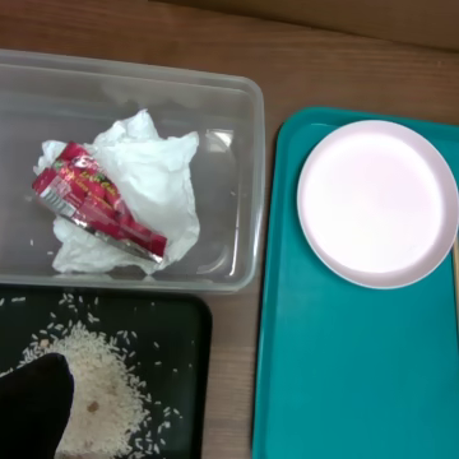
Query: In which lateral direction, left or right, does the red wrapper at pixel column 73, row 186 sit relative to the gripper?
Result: From what I can see, left.
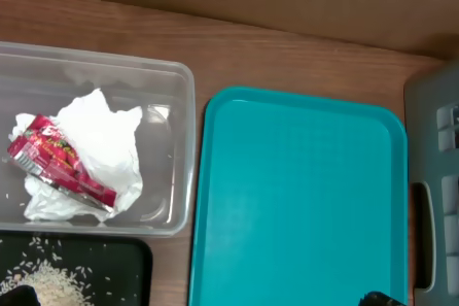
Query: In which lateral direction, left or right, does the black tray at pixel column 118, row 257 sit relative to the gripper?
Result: From what I can see, left.
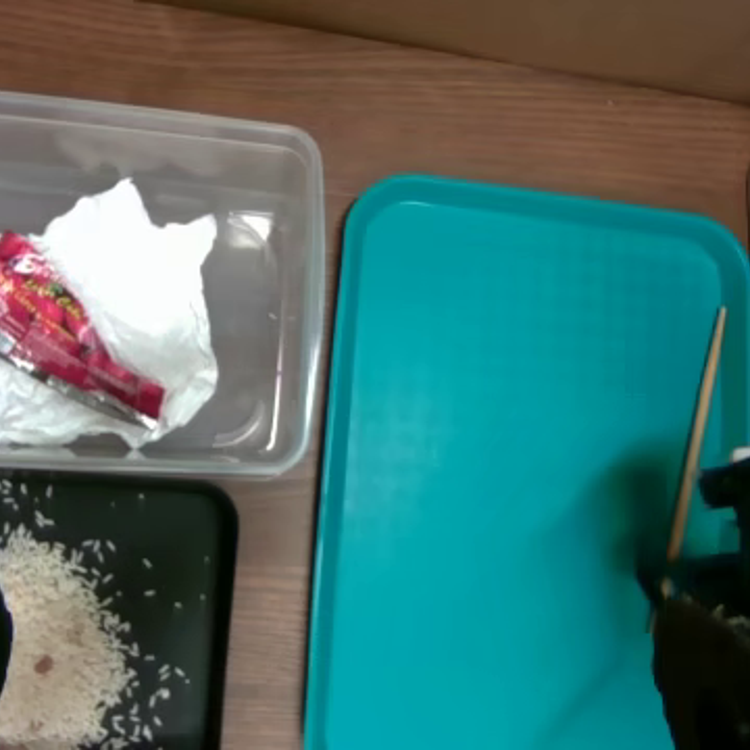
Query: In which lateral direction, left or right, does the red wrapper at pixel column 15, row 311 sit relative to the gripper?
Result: From what I can see, left.
